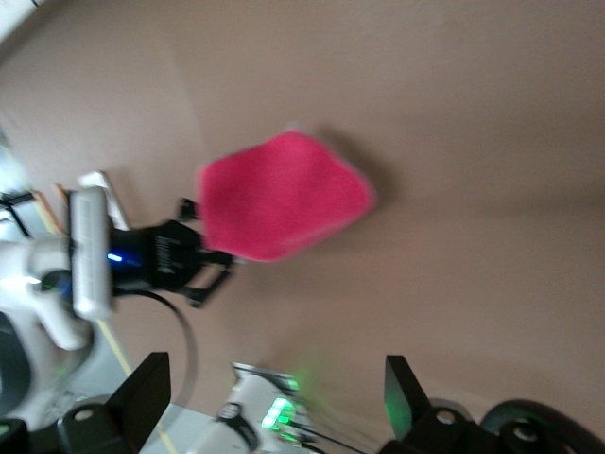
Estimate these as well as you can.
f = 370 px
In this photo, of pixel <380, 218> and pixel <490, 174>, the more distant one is pixel <380, 218>.
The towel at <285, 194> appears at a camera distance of 19.8 inches.
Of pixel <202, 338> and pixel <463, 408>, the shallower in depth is pixel <463, 408>.
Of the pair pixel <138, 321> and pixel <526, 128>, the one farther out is pixel <138, 321>.
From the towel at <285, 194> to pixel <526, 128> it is 12.1 inches.
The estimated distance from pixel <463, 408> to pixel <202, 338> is 26.9 inches.
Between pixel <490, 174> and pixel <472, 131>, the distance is 2.4 inches.
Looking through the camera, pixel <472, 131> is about 18.3 inches away.
